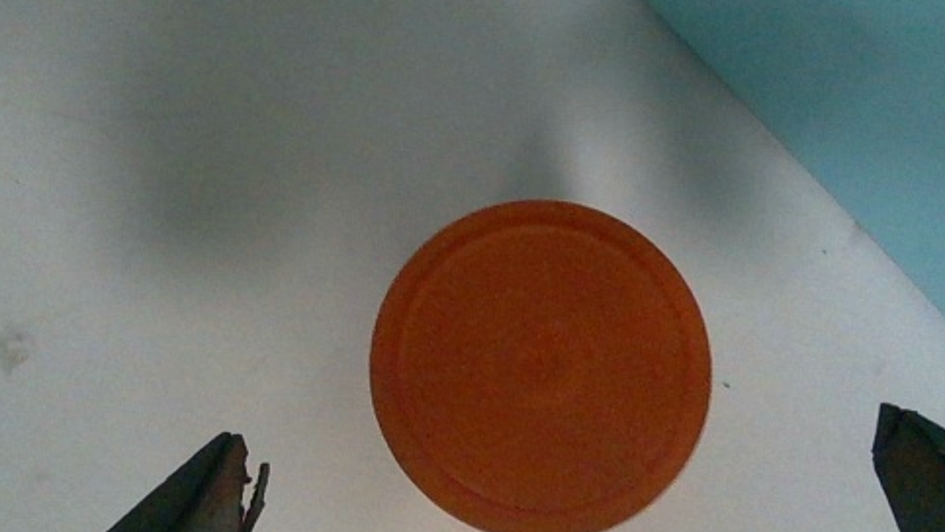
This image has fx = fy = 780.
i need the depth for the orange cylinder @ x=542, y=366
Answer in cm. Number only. 10.3
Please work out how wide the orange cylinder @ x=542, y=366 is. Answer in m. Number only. 0.045
